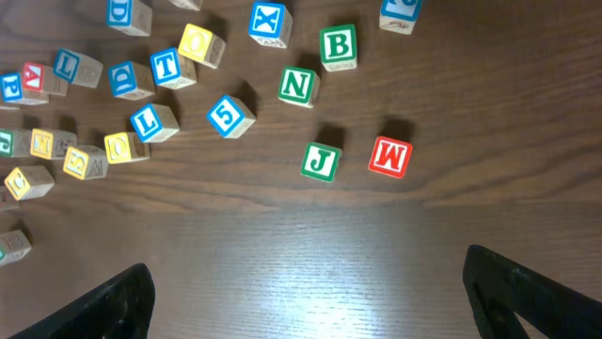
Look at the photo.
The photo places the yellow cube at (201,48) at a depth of 0.289 m.
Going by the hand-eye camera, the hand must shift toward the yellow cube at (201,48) up.
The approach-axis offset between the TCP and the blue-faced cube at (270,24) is 0.228 m.
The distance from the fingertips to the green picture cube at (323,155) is 0.183 m.
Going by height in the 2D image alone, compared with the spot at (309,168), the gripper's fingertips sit lower.
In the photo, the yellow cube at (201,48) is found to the left of the gripper.
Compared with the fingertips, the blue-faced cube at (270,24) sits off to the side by 0.026 m to the left.
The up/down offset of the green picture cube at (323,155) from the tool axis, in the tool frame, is 0.031 m down.
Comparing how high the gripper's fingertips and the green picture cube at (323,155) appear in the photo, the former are lower.
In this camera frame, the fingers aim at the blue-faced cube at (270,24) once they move up.
